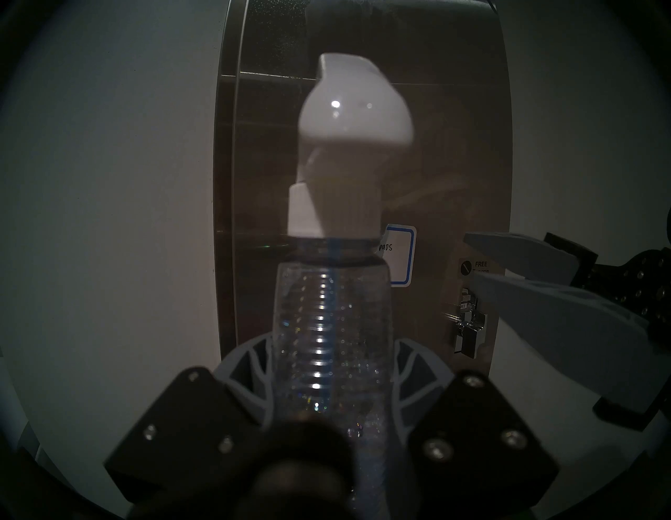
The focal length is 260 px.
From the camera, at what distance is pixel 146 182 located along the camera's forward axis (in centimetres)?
20.4

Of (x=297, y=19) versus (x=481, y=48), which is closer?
(x=297, y=19)

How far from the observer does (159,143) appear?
20.2cm

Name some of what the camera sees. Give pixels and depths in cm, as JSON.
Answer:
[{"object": "panel", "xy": [454, 145], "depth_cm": 24.3}, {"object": "blue-bordered sticker", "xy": [403, 253], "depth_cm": 24.1}]

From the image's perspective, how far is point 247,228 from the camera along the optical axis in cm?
19.0

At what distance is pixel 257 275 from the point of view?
0.650 feet

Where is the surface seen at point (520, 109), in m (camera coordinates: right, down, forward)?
(0.296, -0.242, 0.347)

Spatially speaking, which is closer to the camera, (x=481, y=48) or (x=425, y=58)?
(x=425, y=58)

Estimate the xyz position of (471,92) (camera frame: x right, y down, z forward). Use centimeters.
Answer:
(14.6, -18.0, 24.2)

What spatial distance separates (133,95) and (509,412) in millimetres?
325

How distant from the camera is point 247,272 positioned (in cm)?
19.5

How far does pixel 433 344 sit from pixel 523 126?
36.7 centimetres

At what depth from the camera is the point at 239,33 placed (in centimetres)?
16.8

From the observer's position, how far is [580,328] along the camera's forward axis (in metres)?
0.07

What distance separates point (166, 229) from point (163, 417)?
199mm

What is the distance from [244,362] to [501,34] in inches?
17.20

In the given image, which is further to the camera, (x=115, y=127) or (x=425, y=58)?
(x=425, y=58)

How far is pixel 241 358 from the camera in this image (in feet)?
0.31
